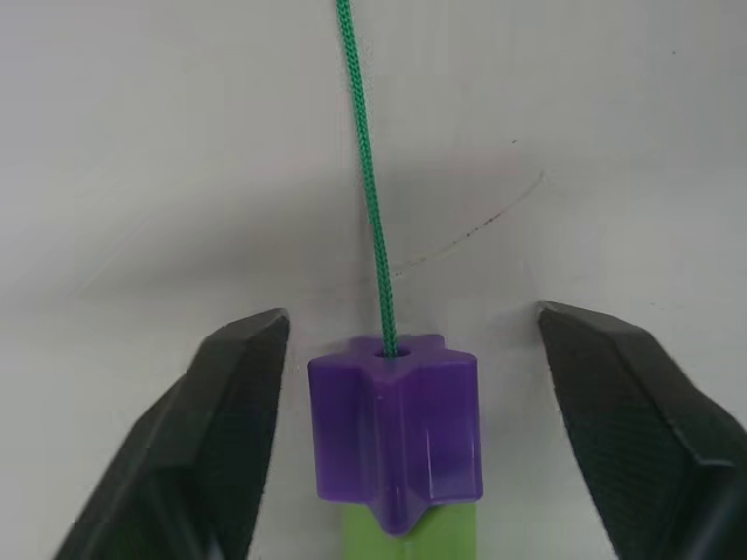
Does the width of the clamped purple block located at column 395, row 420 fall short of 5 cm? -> yes
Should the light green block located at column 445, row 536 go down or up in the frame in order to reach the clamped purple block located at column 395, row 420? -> up
